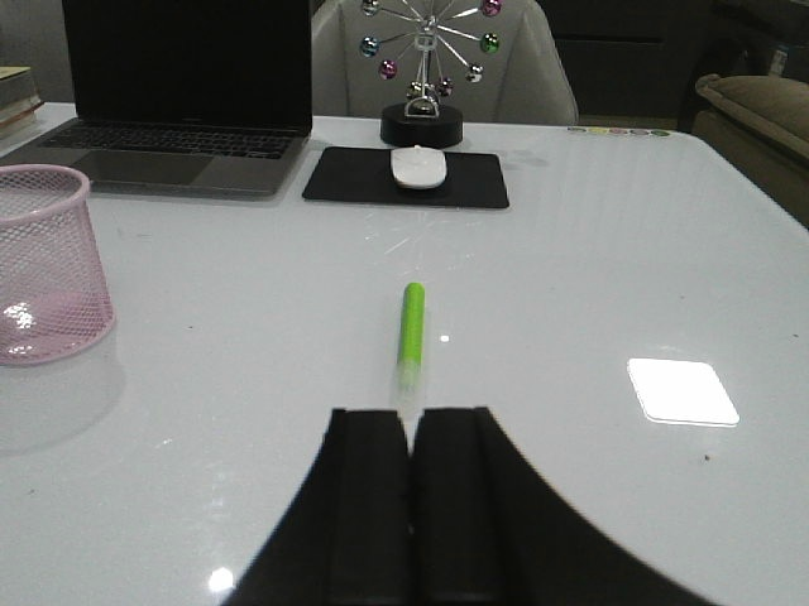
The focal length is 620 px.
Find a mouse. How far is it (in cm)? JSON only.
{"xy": [420, 167], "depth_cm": 64.6}
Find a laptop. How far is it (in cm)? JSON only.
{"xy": [192, 89], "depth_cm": 77.7}
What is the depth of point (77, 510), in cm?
29.7
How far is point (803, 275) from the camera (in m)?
0.516
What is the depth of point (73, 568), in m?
0.271
